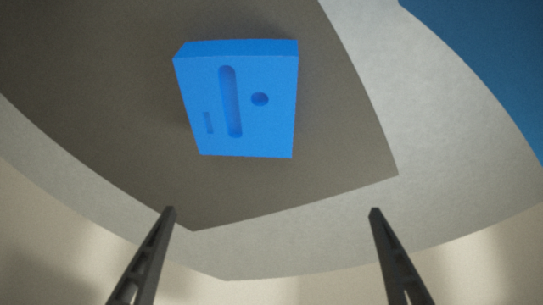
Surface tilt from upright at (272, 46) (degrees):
0
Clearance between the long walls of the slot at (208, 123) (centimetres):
1.1
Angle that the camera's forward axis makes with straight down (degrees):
49
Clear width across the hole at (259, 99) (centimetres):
2.5
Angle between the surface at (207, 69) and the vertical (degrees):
90
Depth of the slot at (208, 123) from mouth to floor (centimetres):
0.4
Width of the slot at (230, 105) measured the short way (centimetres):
2.3
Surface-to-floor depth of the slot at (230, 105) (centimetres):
0.9
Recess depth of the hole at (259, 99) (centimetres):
0.9
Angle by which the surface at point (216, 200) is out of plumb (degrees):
90
